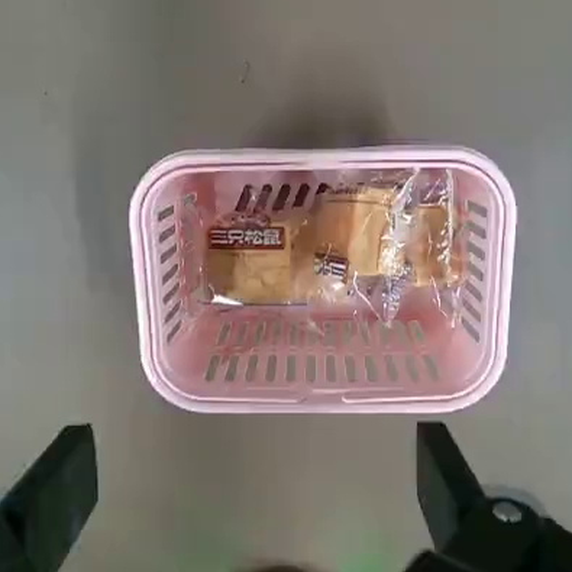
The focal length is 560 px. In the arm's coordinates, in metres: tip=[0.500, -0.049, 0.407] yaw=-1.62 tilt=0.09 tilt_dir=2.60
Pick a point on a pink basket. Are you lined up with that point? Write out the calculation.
Pink basket: at (213, 358)
Going straight down, the gripper lands at: (300, 218)
Offset right in the picture ≈ -0.075 m
Offset up in the picture ≈ -0.120 m
Picture right, in the arm's axes = (cos(yaw), sin(yaw)) = (cos(-1.62), sin(-1.62)) = (-0.049, -0.999)
Picture up, in the arm's axes = (-sin(yaw), cos(yaw)) = (0.999, -0.049)
Move = offset right * picture right + offset up * picture up = -0.075 * (-0.049, -0.999) + (-0.120) * (0.999, -0.049) = (-0.116, 0.081) m
Target = tip + move = (0.500, -0.049) + (-0.116, 0.081) = (0.384, 0.032) m
Distance to move = sqrt((-0.116)^2 + 0.081^2) = 0.141 m
Lined up (within 0.02 m)? 0.141 >= 0.02, so no
